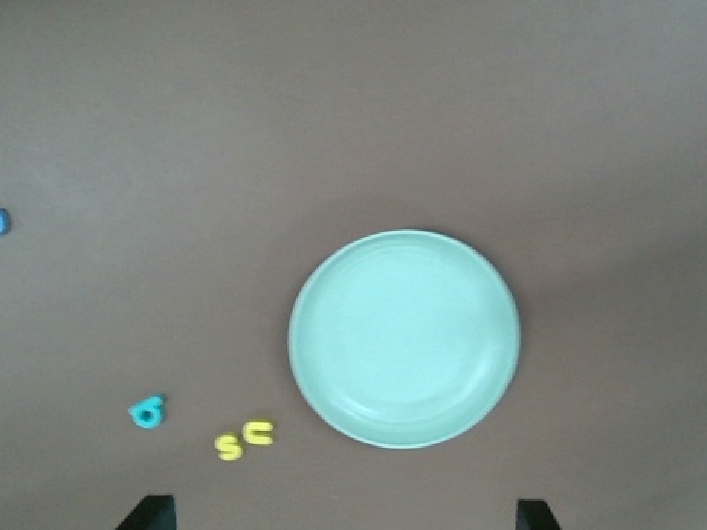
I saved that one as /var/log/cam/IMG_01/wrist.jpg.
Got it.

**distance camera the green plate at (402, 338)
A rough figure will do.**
Its depth is about 0.53 m.

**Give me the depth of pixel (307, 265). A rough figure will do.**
The depth is 0.53 m.

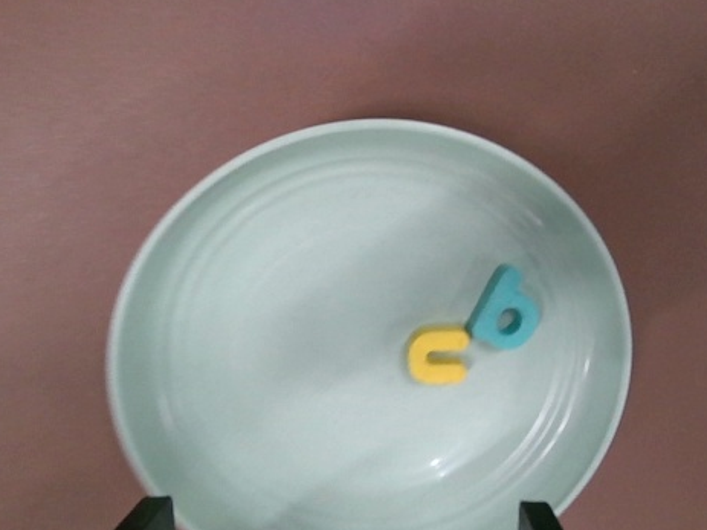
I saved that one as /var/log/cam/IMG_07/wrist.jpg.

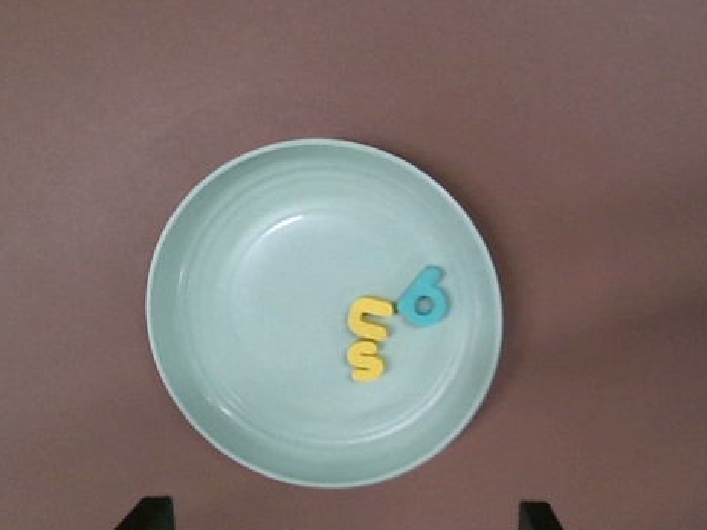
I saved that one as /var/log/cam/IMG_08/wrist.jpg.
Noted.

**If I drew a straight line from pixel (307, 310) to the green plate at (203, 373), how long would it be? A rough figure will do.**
It comes to 0.07 m.

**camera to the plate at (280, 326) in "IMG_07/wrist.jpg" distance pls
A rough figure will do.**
Maybe 0.24 m.

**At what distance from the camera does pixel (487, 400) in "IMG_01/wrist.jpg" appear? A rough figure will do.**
I'd say 0.52 m.

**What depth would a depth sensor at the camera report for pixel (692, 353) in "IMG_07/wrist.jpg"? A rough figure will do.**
0.25 m, roughly.

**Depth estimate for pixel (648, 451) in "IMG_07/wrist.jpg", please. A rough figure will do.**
Pixel (648, 451) in "IMG_07/wrist.jpg" sits about 0.26 m away.

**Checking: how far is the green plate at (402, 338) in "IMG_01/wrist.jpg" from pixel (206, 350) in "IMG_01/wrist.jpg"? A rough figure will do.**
It comes to 0.18 m.

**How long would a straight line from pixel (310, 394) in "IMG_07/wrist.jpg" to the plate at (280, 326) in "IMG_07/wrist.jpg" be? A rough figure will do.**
About 0.03 m, straight-line.

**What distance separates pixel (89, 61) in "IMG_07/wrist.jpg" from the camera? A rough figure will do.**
Estimated at 0.22 m.

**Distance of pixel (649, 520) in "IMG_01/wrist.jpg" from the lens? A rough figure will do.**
Approximately 0.56 m.

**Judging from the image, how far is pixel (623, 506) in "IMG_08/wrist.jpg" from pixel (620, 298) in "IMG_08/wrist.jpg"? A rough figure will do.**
I get 0.13 m.

